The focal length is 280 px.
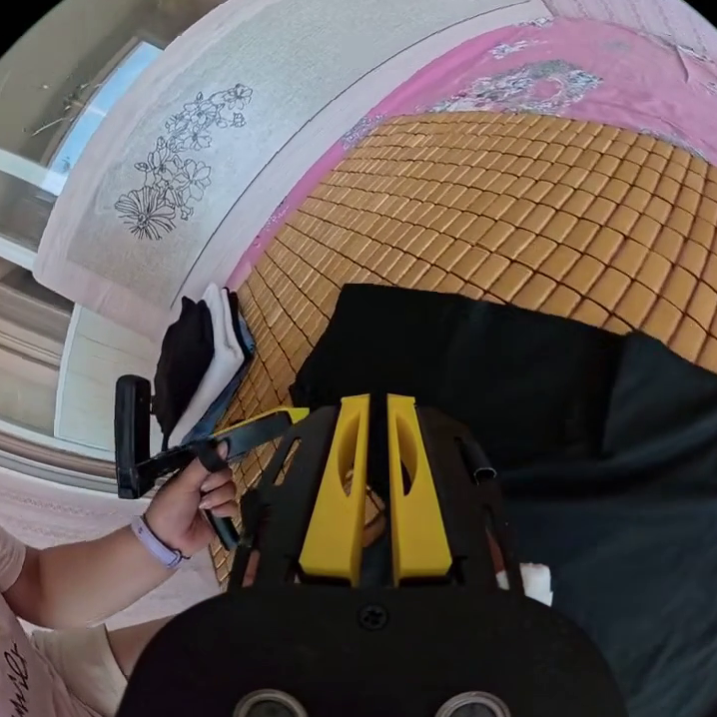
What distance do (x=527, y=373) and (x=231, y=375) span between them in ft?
1.176

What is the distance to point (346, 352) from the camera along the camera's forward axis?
0.250 meters

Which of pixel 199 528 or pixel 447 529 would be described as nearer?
pixel 447 529

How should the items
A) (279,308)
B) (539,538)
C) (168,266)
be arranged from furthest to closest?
1. (168,266)
2. (279,308)
3. (539,538)

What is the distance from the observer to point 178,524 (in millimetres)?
185

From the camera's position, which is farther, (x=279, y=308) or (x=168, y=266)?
(x=168, y=266)

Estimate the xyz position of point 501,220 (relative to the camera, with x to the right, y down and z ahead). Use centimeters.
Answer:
(11.8, -12.0, 20.4)

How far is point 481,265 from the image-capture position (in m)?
0.199

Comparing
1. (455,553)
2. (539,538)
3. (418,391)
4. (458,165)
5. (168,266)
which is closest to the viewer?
(455,553)

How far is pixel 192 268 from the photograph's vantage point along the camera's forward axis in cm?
59.4

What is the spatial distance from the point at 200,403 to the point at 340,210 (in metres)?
0.351

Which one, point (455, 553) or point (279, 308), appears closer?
point (455, 553)

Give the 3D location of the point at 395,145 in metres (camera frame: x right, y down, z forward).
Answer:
(0.056, -0.354, 0.391)

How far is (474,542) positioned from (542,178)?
28.7 centimetres

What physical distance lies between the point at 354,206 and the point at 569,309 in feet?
1.058

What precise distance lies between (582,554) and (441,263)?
0.227m

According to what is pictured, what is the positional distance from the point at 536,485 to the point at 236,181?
0.733 metres

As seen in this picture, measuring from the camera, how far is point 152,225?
503 mm

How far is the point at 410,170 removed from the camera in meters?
0.325

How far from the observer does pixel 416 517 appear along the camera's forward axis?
63mm

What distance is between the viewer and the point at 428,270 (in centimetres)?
23.2

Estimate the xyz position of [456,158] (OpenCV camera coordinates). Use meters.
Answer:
(0.112, -0.243, 0.279)

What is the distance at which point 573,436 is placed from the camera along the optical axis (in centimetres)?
11.5
